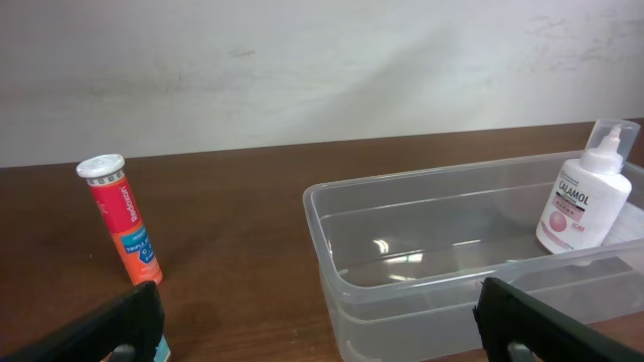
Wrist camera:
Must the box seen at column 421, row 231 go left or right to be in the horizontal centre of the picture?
Left
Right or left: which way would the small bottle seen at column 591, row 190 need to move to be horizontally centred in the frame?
Left
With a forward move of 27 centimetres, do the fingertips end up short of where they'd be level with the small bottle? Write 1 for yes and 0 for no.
0
